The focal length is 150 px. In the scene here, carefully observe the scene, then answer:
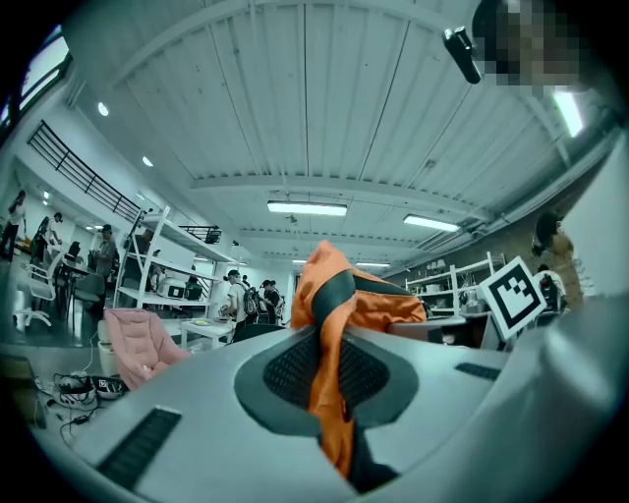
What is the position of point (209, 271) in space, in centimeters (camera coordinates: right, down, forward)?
(-449.8, 95.0, 549.1)

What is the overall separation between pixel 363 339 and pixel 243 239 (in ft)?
13.912

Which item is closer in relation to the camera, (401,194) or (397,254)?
(401,194)

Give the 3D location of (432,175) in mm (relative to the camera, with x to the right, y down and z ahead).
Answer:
(1618, -1024, 1598)

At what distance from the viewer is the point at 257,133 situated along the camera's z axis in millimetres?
1322

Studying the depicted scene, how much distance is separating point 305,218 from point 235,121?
2110mm

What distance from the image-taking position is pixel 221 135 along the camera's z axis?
129.1 centimetres

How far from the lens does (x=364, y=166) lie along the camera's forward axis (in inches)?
67.08

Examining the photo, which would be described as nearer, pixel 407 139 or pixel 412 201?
pixel 407 139

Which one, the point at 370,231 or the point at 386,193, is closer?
the point at 386,193

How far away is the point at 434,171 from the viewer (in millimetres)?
1529

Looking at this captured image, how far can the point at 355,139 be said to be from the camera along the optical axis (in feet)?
4.497

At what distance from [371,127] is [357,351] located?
1815mm

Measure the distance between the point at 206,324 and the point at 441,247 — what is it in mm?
4933

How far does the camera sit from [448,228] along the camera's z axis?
2067 mm

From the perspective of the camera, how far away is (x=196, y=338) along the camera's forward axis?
2.133 metres

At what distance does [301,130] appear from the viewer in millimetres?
1308
